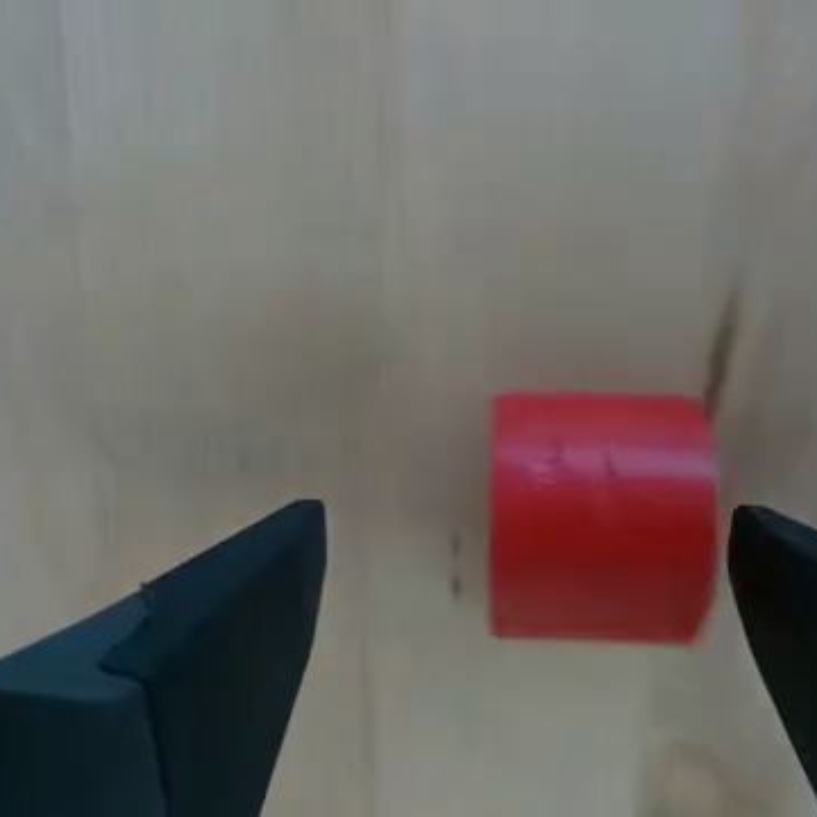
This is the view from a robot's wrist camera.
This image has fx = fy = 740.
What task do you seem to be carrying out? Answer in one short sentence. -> You seem to be picking up or setting down an object on a wooden surface.
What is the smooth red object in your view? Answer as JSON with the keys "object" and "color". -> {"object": "cylinder-like block", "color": "red"}
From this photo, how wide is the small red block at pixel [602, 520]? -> 1.2 in
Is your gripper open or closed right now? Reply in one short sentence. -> The gripper is open.
